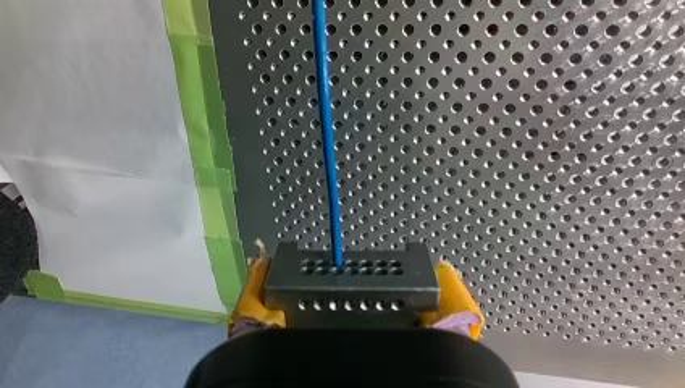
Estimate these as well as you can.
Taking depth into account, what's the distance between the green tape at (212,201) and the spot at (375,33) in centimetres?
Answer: 25
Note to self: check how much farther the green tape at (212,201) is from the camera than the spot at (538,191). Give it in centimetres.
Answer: 9
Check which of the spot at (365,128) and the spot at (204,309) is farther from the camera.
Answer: spot at (204,309)
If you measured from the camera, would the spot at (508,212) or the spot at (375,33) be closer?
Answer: spot at (375,33)
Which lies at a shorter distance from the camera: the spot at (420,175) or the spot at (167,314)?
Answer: spot at (420,175)
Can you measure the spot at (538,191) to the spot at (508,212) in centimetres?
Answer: 3
